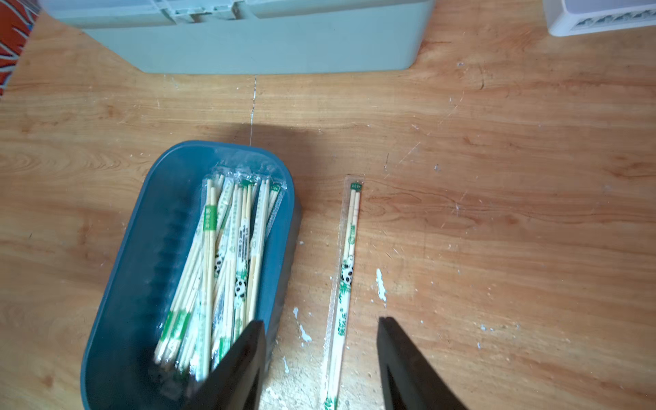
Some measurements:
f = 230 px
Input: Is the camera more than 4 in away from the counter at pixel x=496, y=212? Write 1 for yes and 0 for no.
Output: 1
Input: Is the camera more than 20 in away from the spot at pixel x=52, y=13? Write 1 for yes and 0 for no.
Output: 0
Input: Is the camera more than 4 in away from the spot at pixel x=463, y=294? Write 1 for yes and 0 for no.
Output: 1
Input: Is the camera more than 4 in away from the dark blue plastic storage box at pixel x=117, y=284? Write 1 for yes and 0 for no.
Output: 1
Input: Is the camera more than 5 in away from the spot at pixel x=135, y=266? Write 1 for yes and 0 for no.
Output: 1
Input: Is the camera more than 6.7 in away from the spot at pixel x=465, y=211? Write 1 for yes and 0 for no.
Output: 1
